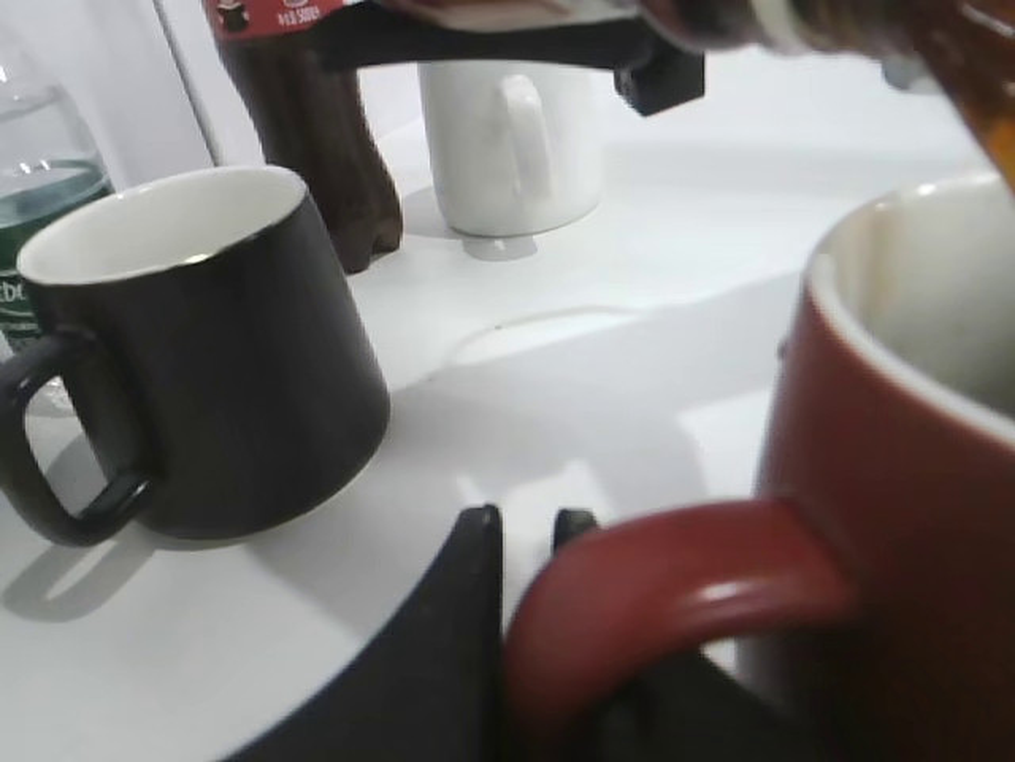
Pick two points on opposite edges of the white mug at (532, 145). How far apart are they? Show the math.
Actual span ≈ 8.4 cm
Endpoints: (429, 152), (600, 141)
Span in pixels = √((600 - 429)² + (152 - 141)²) = 171 px
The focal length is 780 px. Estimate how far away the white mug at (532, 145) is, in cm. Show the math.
Distance = focal length · actual span / span in pixels = 780 · 8.4 / 171 = 38.3 cm
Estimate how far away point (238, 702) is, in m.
0.18
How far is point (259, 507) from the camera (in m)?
0.23
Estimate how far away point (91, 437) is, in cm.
22.4
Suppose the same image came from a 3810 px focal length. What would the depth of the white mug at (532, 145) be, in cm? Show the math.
Distance = focal length · actual span / span in pixels = 3810 · 8.4 / 171 = 187.2 cm
